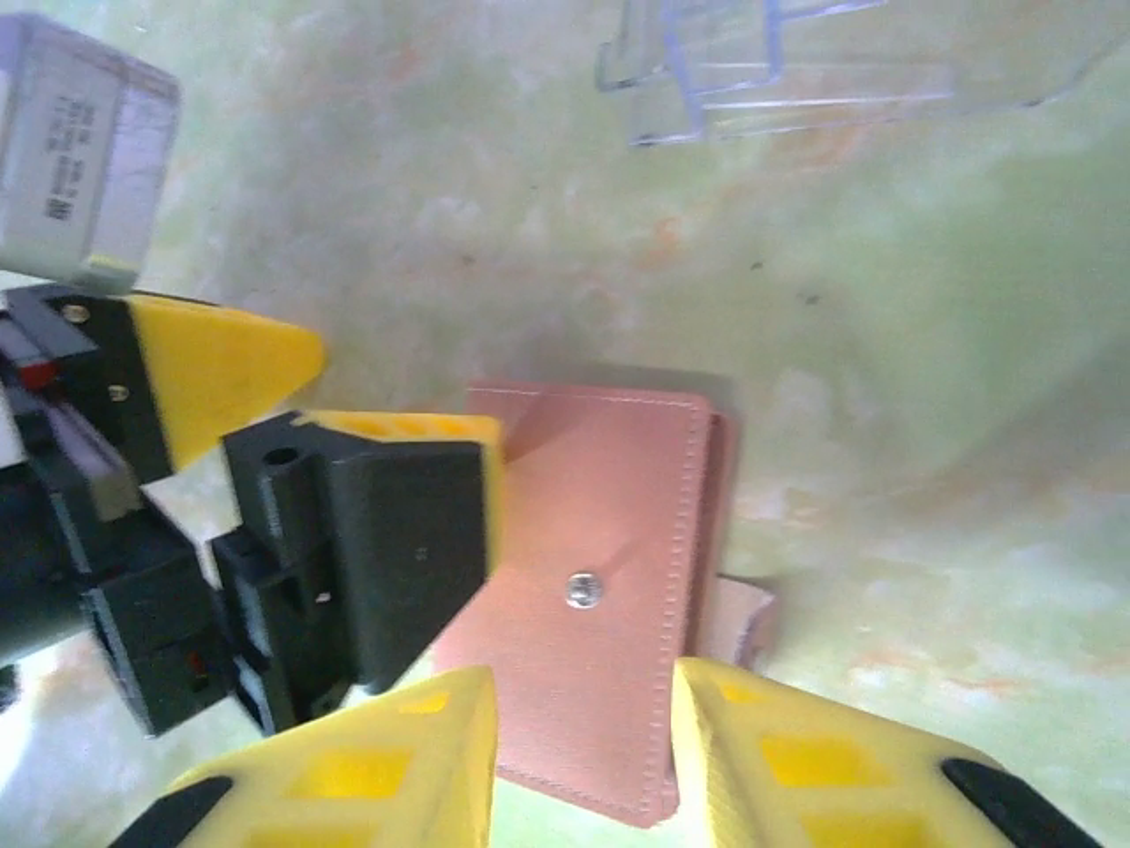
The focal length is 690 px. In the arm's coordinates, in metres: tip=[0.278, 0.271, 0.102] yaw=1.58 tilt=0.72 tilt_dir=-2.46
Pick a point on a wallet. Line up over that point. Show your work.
Wallet: at (610, 530)
Spot straight below the gripper: (755, 601)
Offset right in the picture: about -0.034 m
Offset up in the picture: about 0.018 m
Picture right, in the arm's axes = (cos(yaw), sin(yaw)) = (cos(1.58), sin(1.58)) = (-0.009, 1.000)
Picture up, in the arm's axes = (-sin(yaw), cos(yaw)) = (-1.000, -0.009)
Move = offset right * picture right + offset up * picture up = -0.034 * (-0.009, 1.000) + 0.018 * (-1.000, -0.009) = (-0.018, -0.034) m
Target = tip + move = (0.278, 0.271) + (-0.018, -0.034) = (0.260, 0.237) m
Length of the move = sqrt((-0.018)^2 + (-0.034)^2) = 0.038 m
Lined up before the move (within 0.02 m)? 0.038 >= 0.02, so no
